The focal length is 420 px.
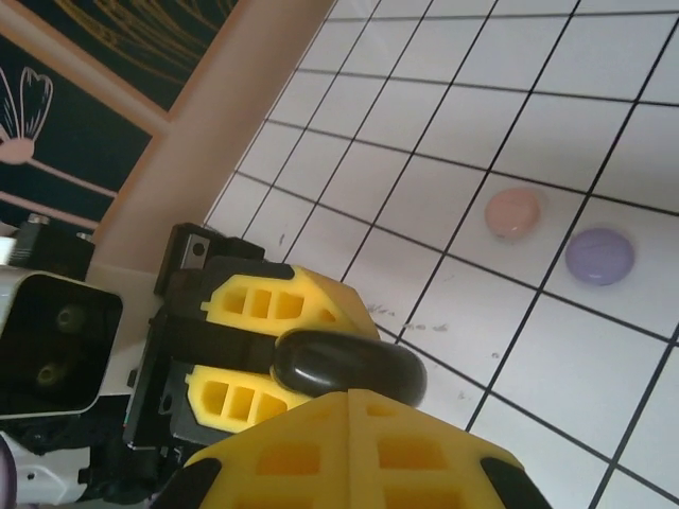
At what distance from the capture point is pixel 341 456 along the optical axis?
6.4 cm

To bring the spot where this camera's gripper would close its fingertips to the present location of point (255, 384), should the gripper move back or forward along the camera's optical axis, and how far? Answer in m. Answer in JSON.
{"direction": "forward", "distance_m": 0.051}

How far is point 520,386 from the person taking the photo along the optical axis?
354 millimetres

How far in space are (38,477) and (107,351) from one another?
299 millimetres

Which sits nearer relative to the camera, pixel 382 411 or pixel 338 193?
pixel 382 411

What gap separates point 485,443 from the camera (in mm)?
66

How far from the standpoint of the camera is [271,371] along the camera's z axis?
0.135 m

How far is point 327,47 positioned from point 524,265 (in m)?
0.492

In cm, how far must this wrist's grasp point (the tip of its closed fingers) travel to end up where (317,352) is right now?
3.1

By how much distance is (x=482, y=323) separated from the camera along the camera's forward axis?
0.389m

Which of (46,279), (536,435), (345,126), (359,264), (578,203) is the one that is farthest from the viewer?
(345,126)

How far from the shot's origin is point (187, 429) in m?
0.148

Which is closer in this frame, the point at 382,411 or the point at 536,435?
the point at 382,411

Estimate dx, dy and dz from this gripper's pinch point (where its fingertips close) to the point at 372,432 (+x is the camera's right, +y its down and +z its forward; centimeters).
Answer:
(0.4, -0.5, -2.2)

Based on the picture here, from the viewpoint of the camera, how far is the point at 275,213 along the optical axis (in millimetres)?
598

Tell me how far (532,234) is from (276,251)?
1.049ft

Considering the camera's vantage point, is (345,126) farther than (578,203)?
Yes

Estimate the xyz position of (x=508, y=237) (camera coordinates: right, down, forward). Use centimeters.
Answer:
(16.2, -2.1, 39.8)

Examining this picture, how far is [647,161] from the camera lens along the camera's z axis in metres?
0.363

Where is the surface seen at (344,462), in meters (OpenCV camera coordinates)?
(0.001, 0.030, 0.062)

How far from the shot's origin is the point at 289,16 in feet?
2.398

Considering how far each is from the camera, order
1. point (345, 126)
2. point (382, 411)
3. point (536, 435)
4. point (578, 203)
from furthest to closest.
point (345, 126) → point (578, 203) → point (536, 435) → point (382, 411)

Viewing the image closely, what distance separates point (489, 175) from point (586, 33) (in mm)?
183

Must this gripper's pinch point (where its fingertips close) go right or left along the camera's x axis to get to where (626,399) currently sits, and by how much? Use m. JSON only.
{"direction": "right", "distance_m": 0.214}

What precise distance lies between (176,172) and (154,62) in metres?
0.166

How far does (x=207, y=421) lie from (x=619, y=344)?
0.323m

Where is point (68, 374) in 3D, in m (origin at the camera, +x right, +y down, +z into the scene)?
(-0.090, 0.039, 0.138)
